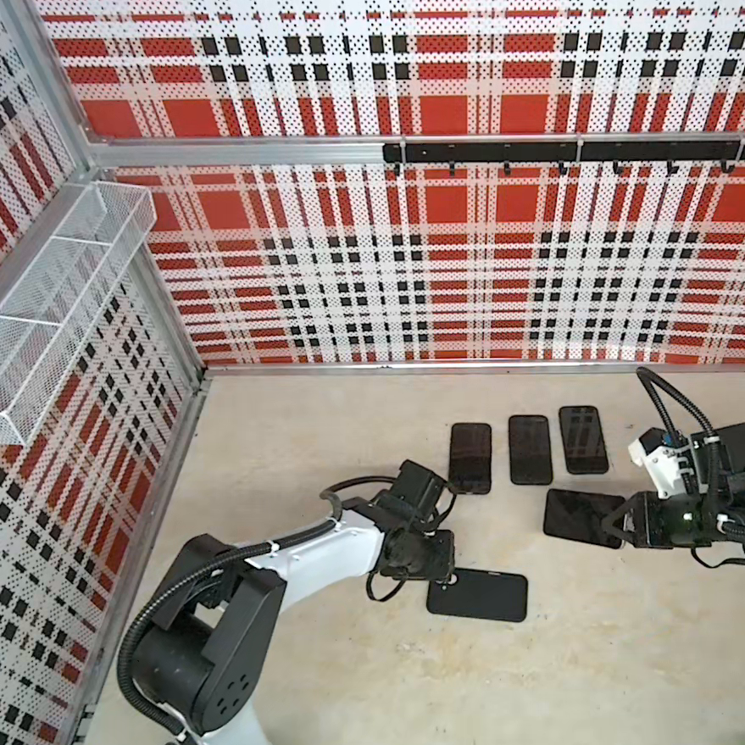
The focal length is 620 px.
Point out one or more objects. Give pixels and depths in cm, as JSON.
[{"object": "black phone case", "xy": [530, 456], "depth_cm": 110.3}, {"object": "black hook rail", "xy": [395, 155], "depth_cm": 89.5}]
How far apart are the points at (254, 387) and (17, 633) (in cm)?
56.3
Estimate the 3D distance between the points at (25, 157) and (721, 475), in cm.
94.3
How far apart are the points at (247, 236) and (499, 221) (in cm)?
42.6
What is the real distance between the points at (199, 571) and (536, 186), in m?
0.778
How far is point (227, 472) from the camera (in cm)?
108.0
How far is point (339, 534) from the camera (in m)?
0.618
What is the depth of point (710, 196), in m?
0.998
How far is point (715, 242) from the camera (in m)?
1.074
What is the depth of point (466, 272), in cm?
112.4
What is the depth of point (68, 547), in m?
0.885
